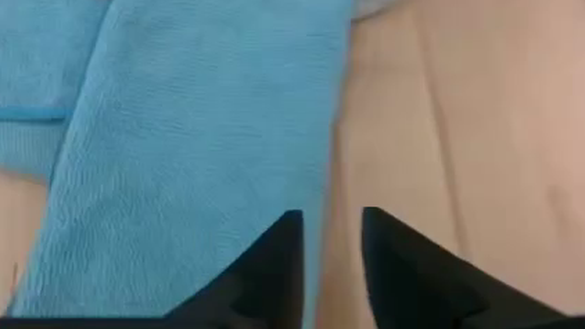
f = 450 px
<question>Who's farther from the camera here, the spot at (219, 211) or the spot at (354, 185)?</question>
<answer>spot at (354, 185)</answer>
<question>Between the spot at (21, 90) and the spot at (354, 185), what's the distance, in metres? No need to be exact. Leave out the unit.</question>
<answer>0.15</answer>
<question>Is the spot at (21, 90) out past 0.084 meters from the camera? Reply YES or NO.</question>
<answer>YES</answer>
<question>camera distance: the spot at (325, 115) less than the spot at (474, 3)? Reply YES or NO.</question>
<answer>YES</answer>
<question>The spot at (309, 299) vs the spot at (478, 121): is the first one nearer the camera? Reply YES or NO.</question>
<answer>YES</answer>
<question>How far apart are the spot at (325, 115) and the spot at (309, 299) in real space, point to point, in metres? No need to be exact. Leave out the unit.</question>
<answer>0.07</answer>
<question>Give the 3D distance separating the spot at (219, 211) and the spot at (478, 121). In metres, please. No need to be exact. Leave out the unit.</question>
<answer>0.12</answer>
